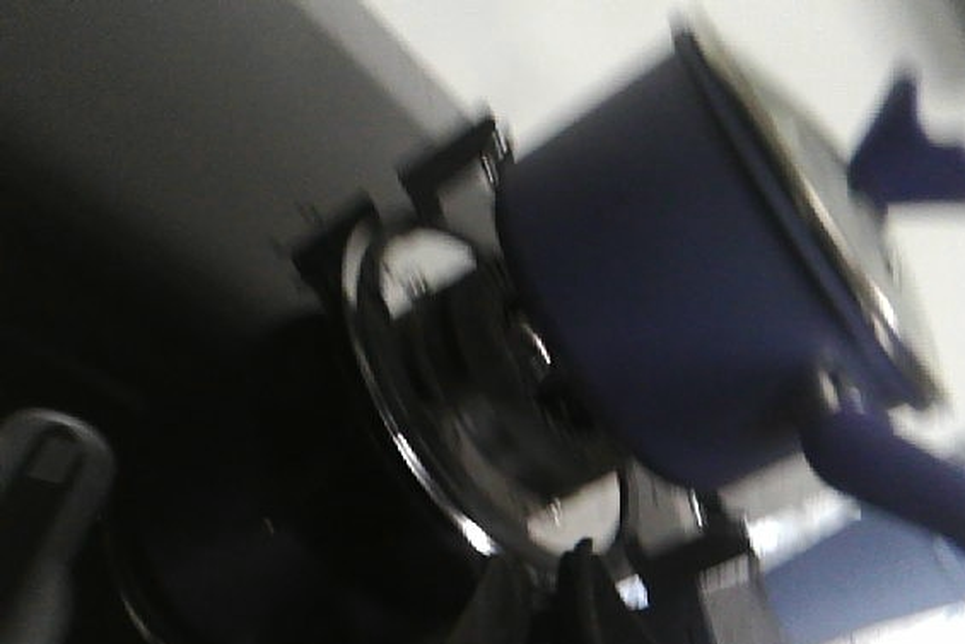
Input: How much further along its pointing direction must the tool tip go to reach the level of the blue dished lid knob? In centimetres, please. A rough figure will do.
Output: 19 cm
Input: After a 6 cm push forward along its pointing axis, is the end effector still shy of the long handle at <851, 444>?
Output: yes
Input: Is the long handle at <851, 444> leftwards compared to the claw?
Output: no
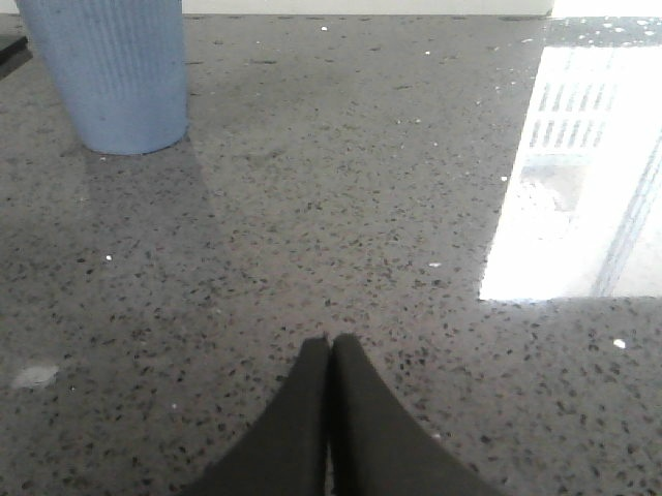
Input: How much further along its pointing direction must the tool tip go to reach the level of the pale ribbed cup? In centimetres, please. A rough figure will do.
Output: 15 cm
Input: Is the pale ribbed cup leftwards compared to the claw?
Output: yes
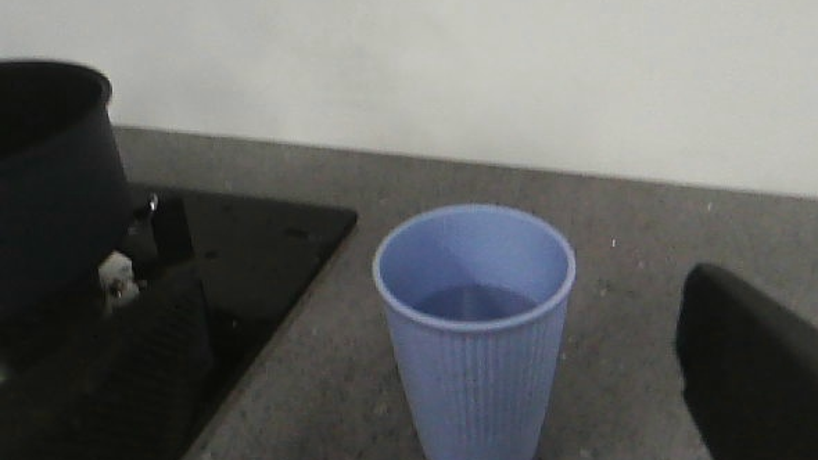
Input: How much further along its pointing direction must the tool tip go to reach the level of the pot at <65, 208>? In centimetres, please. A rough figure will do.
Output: 19 cm
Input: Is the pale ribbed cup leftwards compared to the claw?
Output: no
